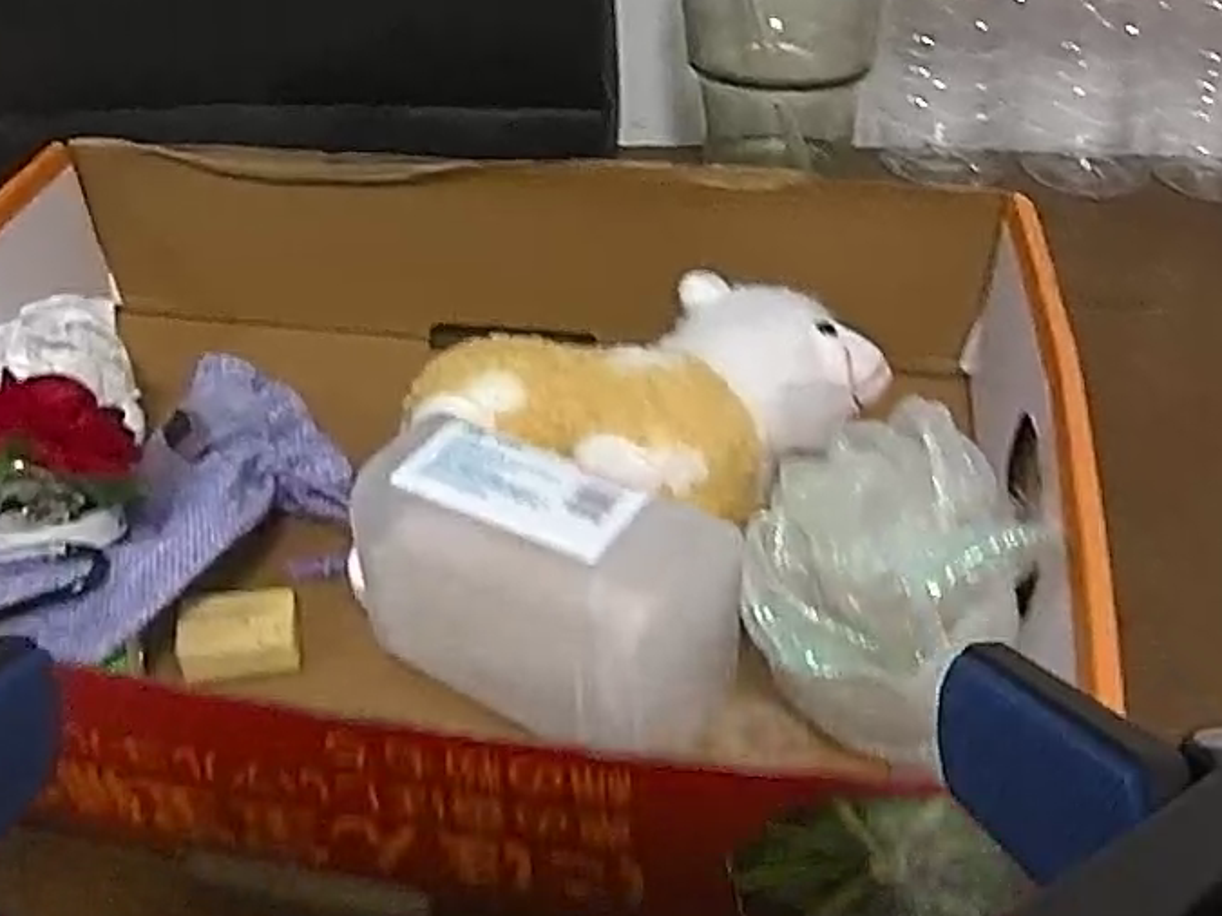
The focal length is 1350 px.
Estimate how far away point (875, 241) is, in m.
0.416
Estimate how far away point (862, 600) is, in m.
0.274
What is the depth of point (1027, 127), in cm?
53.6
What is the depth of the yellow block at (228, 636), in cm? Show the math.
Actual size ~ 3.2 cm
Edge pixels: (176, 642), (297, 630)
Size in pixels = sqrt((297 - 176)**2 + (642 - 630)**2) = 122 px
Distance = focal length * actual size / size in pixels = 1350 * 3.2 / 122 = 35.4 cm
